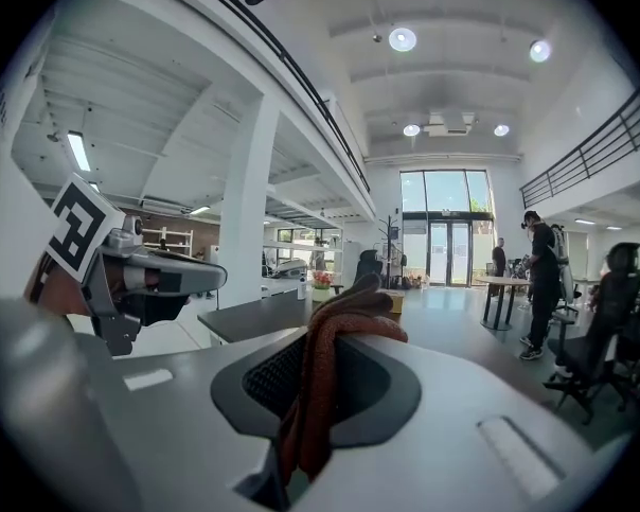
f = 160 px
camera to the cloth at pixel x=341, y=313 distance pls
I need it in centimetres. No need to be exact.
That's 10 centimetres.
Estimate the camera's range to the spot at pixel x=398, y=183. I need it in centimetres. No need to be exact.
Estimated at 505 centimetres.
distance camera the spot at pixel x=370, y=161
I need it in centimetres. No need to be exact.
That's 528 centimetres.
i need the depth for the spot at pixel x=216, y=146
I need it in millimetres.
The spot at pixel x=216, y=146 sits about 1882 millimetres away.
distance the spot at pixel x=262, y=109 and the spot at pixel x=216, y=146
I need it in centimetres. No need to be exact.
154 centimetres
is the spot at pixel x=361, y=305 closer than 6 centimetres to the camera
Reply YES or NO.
NO
